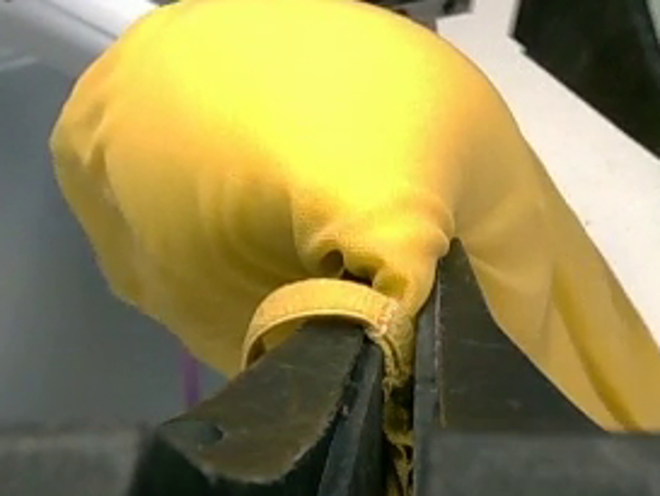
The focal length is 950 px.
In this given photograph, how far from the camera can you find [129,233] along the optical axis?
15.5 cm

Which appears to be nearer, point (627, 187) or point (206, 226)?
point (206, 226)

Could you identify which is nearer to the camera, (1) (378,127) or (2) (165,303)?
(1) (378,127)

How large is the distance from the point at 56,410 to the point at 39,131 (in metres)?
0.266

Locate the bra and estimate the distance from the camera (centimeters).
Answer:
(293, 129), 13.0 centimeters

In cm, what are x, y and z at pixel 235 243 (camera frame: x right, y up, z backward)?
(-1.3, 0.1, -13.3)

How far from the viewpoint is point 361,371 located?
93 mm

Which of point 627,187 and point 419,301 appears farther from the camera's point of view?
point 627,187

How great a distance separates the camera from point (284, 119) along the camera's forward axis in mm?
131

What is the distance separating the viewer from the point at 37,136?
81.6cm

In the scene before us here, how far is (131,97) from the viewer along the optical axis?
0.150 metres

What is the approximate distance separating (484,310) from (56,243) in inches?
26.36

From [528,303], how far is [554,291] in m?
0.016

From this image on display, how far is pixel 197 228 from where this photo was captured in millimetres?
138

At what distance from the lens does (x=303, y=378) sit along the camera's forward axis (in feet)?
0.299

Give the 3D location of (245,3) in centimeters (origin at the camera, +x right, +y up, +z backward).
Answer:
(-1.3, 3.9, -15.1)

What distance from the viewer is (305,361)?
0.096 meters

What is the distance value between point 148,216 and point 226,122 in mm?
20
